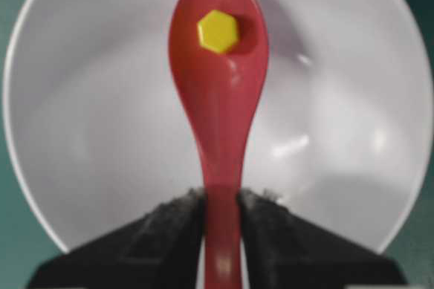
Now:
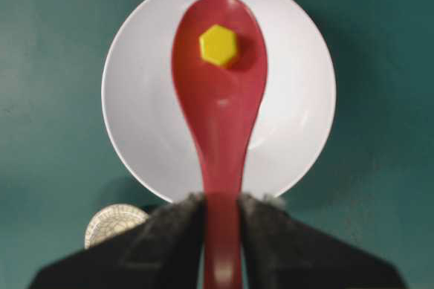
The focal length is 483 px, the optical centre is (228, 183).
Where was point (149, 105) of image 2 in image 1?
[103, 151]
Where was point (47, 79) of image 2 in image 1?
out of view
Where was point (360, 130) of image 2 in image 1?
out of view
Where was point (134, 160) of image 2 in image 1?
hidden
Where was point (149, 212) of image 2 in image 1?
out of view
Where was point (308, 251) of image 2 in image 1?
on the gripper
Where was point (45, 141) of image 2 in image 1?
out of view
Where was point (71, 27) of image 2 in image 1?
out of view
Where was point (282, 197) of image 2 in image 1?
hidden
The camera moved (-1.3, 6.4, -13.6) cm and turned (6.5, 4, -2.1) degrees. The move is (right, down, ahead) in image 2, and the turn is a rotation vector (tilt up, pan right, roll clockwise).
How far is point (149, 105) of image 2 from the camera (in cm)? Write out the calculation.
Match in image 1: (103, 151)
Lens distortion: small
With the camera's turn undone = (103, 151) rotated by (-6.5, -4, 2.1) degrees = (67, 200)
Shift in y = 200 − 105 = 95 px
Pixels from centre = 200 − 183 = 17 px
Depth = (focal length × move down − pixels from centre × move ahead) / shift = (483 × 6.4 − 17 × (-13.6)) / 95 = (3091.2 − (-231.2)) / 95 = 3322.4 / 95 = 35.0 cm
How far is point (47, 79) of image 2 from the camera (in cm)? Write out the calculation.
Match in image 1: out of view, so can't triangulate
Depth ≈ 37.6 cm
